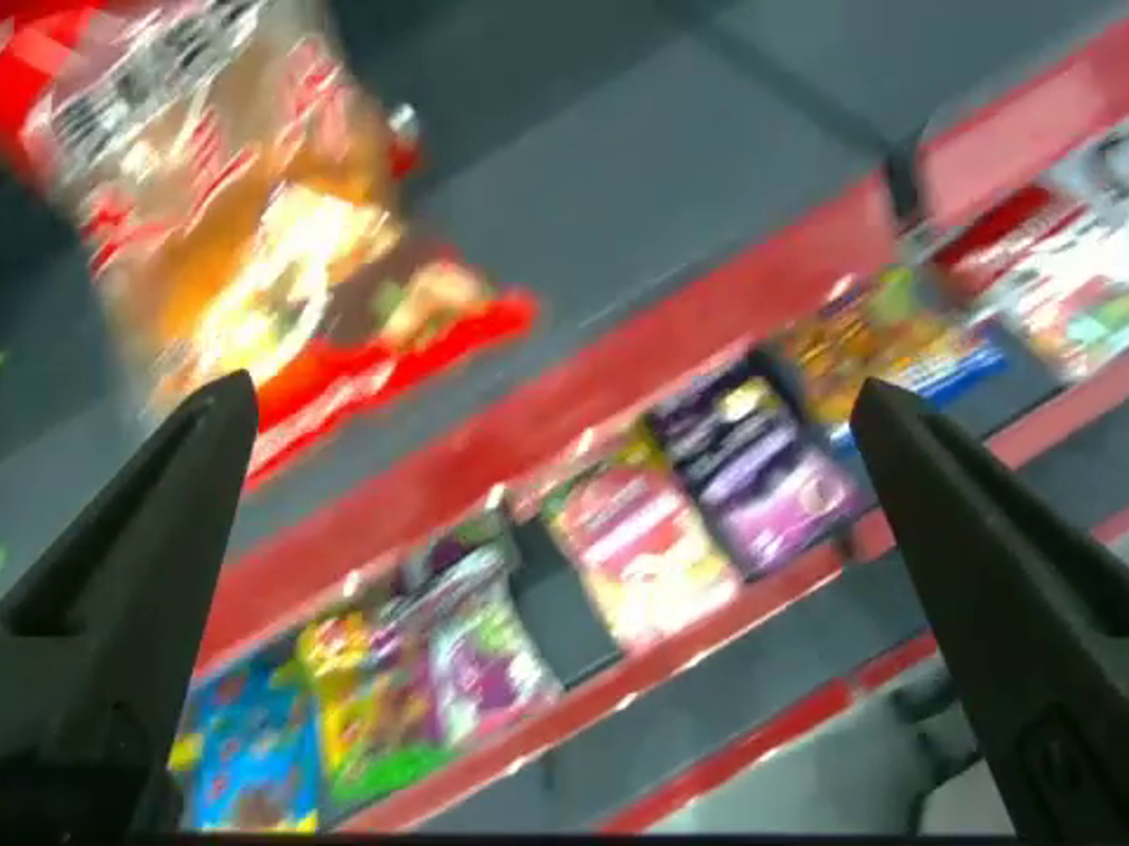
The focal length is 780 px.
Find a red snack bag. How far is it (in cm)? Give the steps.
Pixel: (182, 109)
Edge pixels: (95, 264), (351, 84)
Apparent size = sqrt((351 - 95)**2 + (264 - 84)**2) = 313 px
Real size ~ 13.8 cm
Distance from the camera = focal length * real size / apparent size = 780 * 13.8 / 313 = 34.4 cm
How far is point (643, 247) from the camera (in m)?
0.339
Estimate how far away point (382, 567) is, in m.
0.344
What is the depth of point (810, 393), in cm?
69.3
